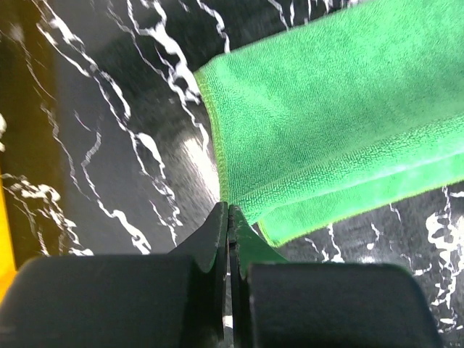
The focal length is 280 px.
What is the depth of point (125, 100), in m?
0.214
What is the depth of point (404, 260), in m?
0.258
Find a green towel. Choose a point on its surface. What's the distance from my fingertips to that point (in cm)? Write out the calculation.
Where the fingertips would meet: at (229, 213), depth ≈ 14.9 cm
Green towel: at (336, 112), depth ≈ 19.1 cm
Ahead = object depth - fingertip depth = 19.1 - 14.9 = 4.2 cm
Right of the fingertips ≈ 7.2 cm
Down from the fingertips ≈ -6.3 cm
Straight-line distance = √(ahead² + right² + down²) = √(4.2² + 7.2² + (-6.3)²) = 10.4 cm
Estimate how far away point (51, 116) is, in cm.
21.8
